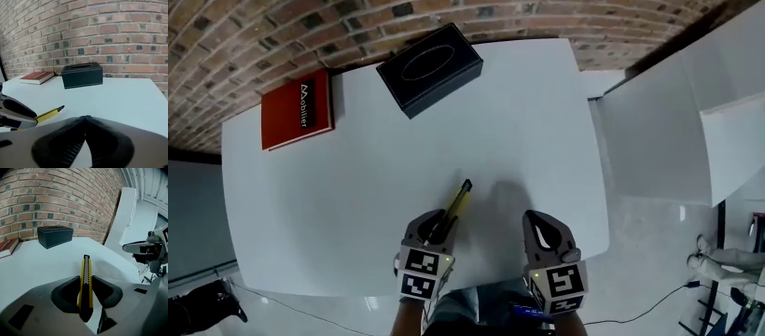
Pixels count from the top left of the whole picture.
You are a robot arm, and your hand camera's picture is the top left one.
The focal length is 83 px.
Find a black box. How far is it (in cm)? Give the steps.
Position in the image: (81, 75)
Edges: (62, 77), (102, 72)
Size in the image = sqrt((102 - 62)**2 + (77 - 72)**2) = 40 px
True size ~ 19.8 cm
Depth = focal length * true size / size in the image = 83 * 19.8 / 40 = 41.1 cm
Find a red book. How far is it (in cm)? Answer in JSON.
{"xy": [36, 77], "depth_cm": 54.1}
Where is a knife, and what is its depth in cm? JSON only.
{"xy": [49, 113], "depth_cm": 19.0}
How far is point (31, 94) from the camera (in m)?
0.396
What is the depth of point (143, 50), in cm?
40.4
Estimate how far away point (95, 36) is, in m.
0.458
